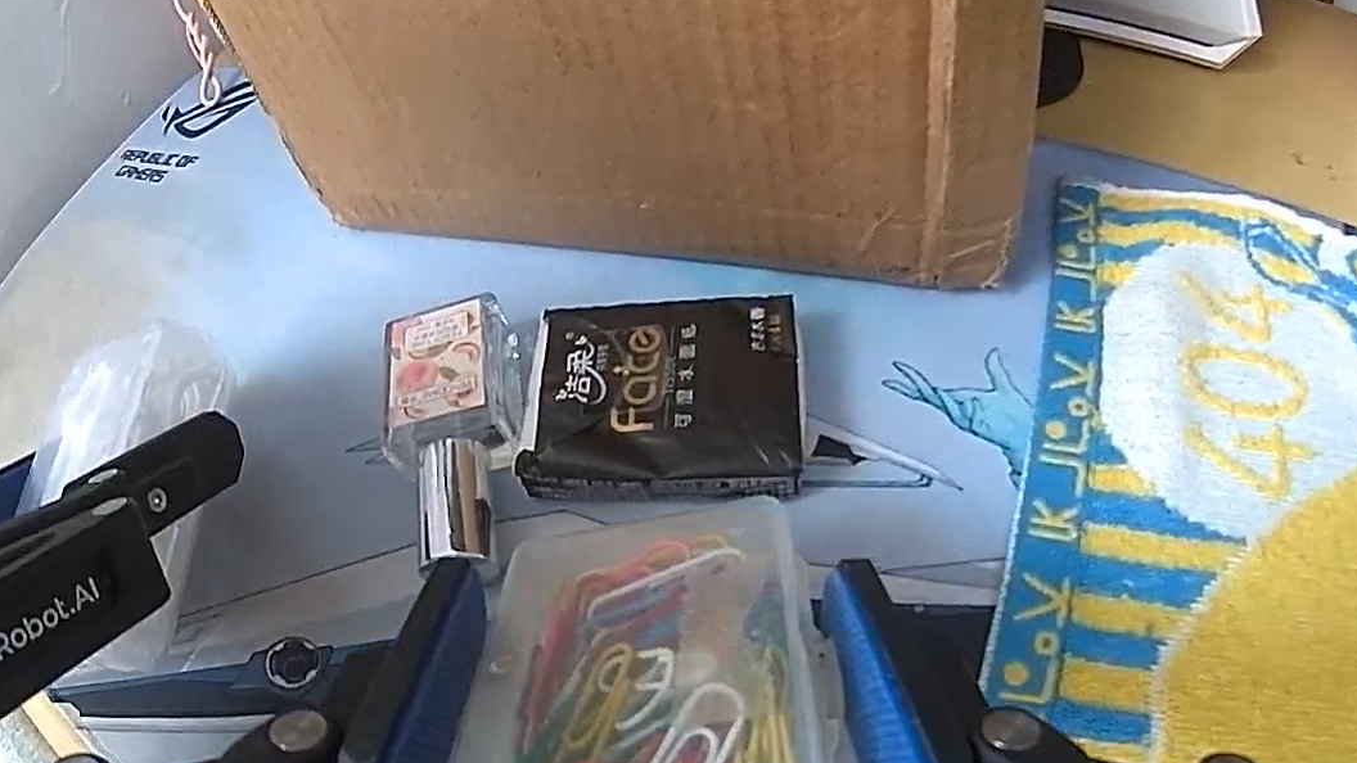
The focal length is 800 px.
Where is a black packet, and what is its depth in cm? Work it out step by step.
Location: (652, 398)
Edges: (532, 400), (801, 395)
Apparent size = sqrt((801 - 532)**2 + (400 - 395)**2) = 269 px
Real size ~ 6.1 cm
Distance from the camera = focal length * real size / apparent size = 800 * 6.1 / 269 = 18.1 cm
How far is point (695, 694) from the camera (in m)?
0.102
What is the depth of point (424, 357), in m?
0.195
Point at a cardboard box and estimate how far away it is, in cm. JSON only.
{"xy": [752, 27], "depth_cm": 14.6}
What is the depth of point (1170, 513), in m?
0.151
